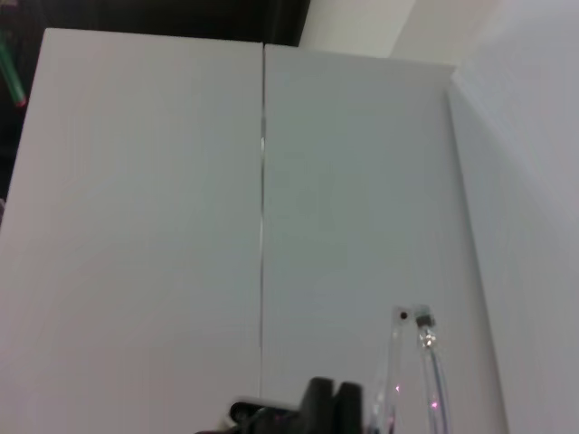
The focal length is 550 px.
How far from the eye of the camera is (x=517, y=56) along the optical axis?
0.842 m

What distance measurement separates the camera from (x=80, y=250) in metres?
0.847

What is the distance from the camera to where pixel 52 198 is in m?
0.871

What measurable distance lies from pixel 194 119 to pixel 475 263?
0.549 meters

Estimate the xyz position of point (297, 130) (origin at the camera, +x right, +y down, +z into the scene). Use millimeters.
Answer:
(3, -160, 992)

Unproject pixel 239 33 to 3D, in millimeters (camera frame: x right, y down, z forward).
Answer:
(-392, -1289, 3841)

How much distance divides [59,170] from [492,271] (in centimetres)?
72.2

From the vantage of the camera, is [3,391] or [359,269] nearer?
[3,391]

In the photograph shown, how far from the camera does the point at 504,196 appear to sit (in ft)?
2.862

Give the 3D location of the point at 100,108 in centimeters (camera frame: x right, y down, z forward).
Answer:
(-33.2, -18.9, 94.3)

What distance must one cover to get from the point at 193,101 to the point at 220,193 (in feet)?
0.599

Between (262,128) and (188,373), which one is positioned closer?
(188,373)

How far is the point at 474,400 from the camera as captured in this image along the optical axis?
863mm

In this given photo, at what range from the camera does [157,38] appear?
1.012 meters

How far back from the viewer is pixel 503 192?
34.47 inches

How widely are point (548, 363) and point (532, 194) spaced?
237mm

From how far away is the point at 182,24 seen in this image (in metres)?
3.722

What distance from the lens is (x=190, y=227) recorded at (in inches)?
35.02

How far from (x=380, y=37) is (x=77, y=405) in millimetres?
1784

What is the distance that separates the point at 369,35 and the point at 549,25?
1575mm

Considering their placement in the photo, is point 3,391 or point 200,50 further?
point 200,50
